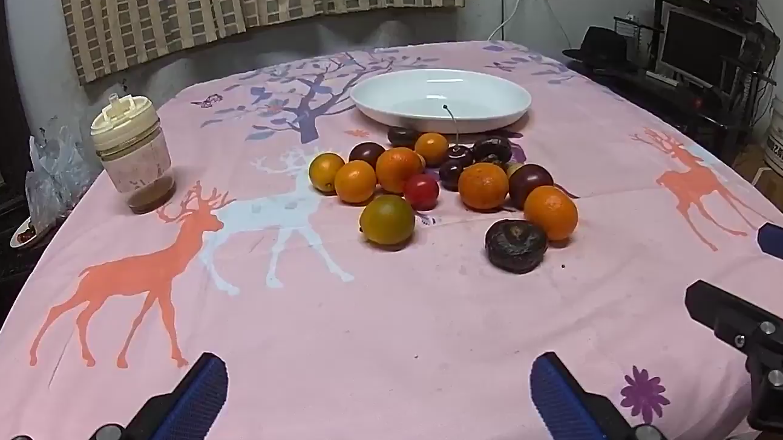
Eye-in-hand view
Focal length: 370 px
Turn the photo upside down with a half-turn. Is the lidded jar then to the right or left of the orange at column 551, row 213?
right
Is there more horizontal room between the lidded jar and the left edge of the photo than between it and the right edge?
no
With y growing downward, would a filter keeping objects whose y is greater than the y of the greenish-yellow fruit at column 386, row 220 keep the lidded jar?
no
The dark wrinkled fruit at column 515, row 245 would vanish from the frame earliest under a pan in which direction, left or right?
left
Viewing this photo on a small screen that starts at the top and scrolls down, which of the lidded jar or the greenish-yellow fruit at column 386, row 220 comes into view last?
the greenish-yellow fruit
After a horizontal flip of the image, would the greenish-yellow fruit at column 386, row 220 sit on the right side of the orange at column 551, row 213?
yes
